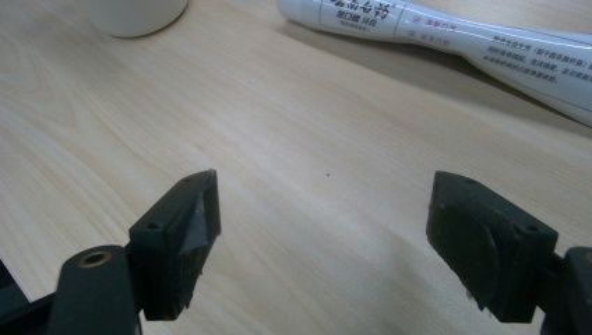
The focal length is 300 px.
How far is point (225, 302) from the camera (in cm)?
12.4
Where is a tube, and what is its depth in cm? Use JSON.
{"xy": [536, 59], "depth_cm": 13.3}
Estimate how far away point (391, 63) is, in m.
0.173
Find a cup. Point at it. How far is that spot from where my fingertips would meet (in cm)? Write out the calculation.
Where the fingertips would meet: pixel (319, 190), depth ≈ 11.2 cm
Cup: pixel (126, 17), depth ≈ 18.8 cm
Ahead = object depth - fingertip depth = 18.8 - 11.2 = 7.6 cm
Right of the fingertips ≈ -11.4 cm
Down from the fingertips ≈ -10.3 cm
Straight-line distance = √(ahead² + right² + down²) = √(7.6² + (-11.4)² + (-10.3)²) = 17.1 cm
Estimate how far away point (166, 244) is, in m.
0.065
